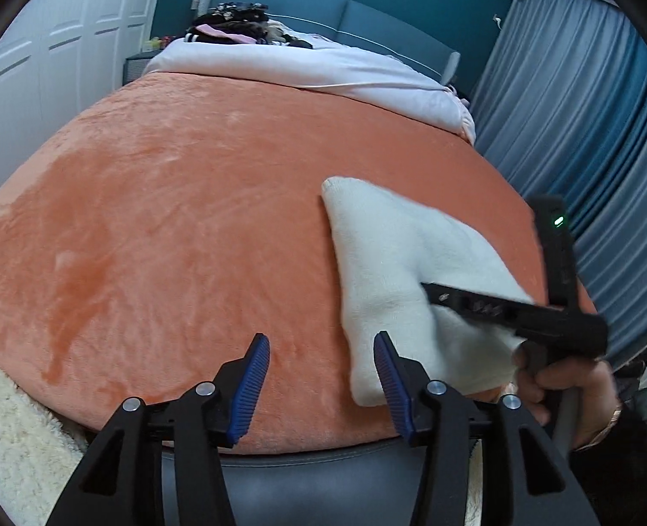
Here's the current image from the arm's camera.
Operator: Tell me how far into the scene the spot at pixel (234,80) sits, measured from the camera.
Robot: 74.3 cm
Operator: Depth estimate for the spot at pixel (454,83), please.
Robot: 169.2 cm
Operator: Find the distance between the spot at pixel (309,414) and the camera.
Robot: 18.8 cm
Operator: Please tell me the depth of the spot at pixel (294,45) as seen from the camera.
Robot: 89.9 cm
Operator: is the spot at pixel (237,210) behind the spot at pixel (203,66) depth-wise
Return a boolean.
Robot: false
